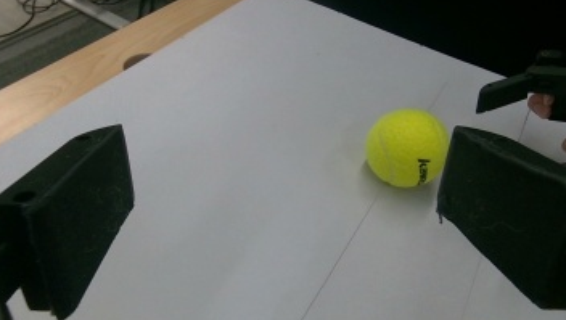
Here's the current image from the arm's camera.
in the picture how much farther away the spot at 377,36 is than the spot at 531,86
A. 20 centimetres
B. 37 centimetres
-> A. 20 centimetres
the spot at 335,124 further from lens than the ball at 407,148
A. No
B. Yes
-> B. Yes
How far away does the spot at 473,124 sit from the point where this was shot?
A. 20 centimetres
B. 146 centimetres
C. 76 centimetres
D. 39 centimetres
-> D. 39 centimetres
What's the distance between the spot at 473,124 and the ball at 407,148?
A. 16 centimetres
B. 62 centimetres
C. 32 centimetres
-> A. 16 centimetres
How far into the scene is the spot at 293,55, counting from the camera?
A. 29 centimetres
B. 44 centimetres
C. 66 centimetres
D. 20 centimetres
-> B. 44 centimetres
Given 20 centimetres, is the spot at 248,196 nearer the camera than that?
A. Yes
B. No
-> B. No
the depth at the spot at 216,314?
A. 73 centimetres
B. 13 centimetres
C. 41 centimetres
D. 23 centimetres
-> D. 23 centimetres
What's the distance between the spot at 335,124 and the spot at 531,86?
A. 16 centimetres
B. 8 centimetres
-> A. 16 centimetres
